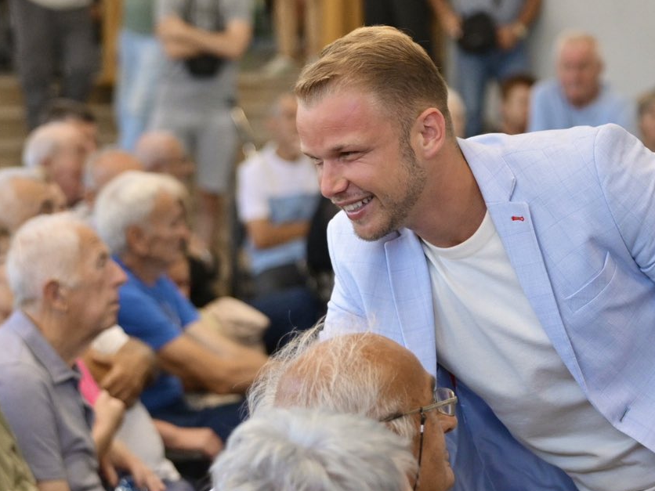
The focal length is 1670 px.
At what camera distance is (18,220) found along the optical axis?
17.5 feet

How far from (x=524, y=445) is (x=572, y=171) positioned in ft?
1.48

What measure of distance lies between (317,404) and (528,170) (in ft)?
1.50

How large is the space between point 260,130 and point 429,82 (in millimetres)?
8499

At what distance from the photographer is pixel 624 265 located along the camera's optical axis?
2358 mm

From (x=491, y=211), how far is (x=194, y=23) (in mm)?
6901

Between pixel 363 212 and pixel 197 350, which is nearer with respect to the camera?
pixel 363 212

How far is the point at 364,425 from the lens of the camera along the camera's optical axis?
1893 millimetres

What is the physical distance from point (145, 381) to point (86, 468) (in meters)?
0.66

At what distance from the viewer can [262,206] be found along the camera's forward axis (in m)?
7.75

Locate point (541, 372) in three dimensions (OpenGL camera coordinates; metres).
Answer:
(0.30, -0.18, -2.37)

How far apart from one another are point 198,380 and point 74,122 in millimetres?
2522

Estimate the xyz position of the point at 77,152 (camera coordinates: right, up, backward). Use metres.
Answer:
(-1.02, 0.38, -6.78)

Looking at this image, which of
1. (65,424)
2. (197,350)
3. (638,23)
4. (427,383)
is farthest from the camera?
(638,23)

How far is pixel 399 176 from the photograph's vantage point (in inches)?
91.2

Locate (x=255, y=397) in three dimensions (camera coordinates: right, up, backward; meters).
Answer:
(-0.11, -0.22, -2.44)

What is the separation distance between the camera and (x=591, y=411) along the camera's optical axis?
2.39 metres

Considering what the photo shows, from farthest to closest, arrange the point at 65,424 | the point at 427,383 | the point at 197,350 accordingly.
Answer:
the point at 197,350 → the point at 65,424 → the point at 427,383

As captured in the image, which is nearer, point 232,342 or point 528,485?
point 528,485

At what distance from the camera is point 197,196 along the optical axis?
9620 mm

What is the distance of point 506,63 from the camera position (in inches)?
403

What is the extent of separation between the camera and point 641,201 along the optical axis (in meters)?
2.31

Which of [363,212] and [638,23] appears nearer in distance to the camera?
[363,212]
